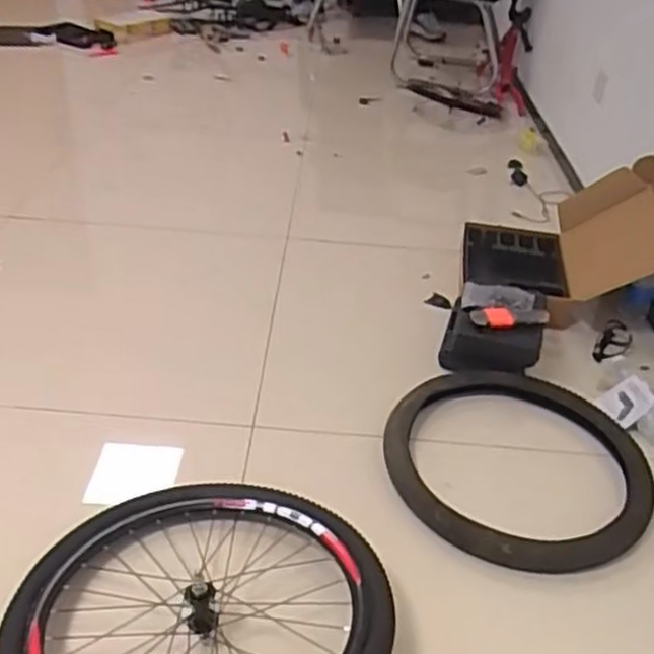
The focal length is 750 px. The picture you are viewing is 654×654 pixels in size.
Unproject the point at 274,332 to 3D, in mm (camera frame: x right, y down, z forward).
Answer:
(-152, 15, 2149)

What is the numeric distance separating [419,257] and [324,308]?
319mm

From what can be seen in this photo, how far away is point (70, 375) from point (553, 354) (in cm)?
154.5

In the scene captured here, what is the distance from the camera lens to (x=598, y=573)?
1.188m

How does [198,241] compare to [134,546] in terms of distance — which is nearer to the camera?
[134,546]

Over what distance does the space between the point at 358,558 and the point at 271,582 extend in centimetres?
13.2

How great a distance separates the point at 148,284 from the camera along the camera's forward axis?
224.3 cm

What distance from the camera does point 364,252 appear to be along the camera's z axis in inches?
81.88

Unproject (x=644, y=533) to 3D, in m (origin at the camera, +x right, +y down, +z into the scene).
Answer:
(0.526, 0.343, 1.252)

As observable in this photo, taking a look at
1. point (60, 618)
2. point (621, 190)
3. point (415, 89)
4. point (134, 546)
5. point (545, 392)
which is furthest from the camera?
point (415, 89)

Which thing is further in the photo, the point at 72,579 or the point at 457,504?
the point at 457,504

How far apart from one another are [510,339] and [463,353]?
99 millimetres

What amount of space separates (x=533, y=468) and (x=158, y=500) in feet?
2.215

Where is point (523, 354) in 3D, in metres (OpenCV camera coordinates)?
(0.399, 0.056, 1.529)

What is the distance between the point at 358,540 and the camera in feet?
3.670

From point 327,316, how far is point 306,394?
22.8 centimetres

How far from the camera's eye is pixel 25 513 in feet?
4.681

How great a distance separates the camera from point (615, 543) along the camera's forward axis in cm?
122.5

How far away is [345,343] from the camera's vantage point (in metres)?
2.097

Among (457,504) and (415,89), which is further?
(415,89)

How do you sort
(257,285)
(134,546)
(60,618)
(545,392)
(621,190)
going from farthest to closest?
(257,285)
(621,190)
(545,392)
(134,546)
(60,618)

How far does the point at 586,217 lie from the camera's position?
1.902 metres

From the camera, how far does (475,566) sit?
1.200 meters
